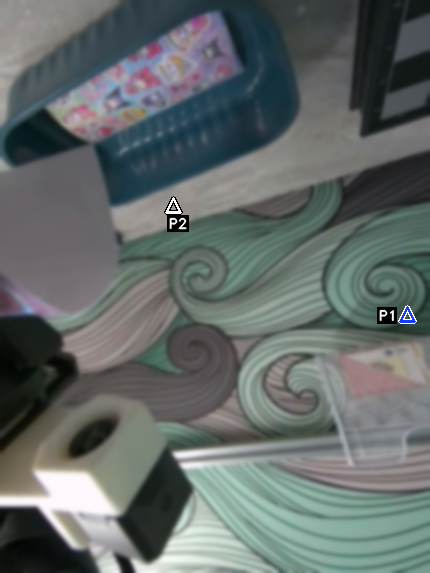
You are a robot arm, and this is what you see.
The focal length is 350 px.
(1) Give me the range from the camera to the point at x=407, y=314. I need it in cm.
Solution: 59.0
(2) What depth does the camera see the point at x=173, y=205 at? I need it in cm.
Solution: 57.1
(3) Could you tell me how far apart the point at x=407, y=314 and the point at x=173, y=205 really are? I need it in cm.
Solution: 39.7
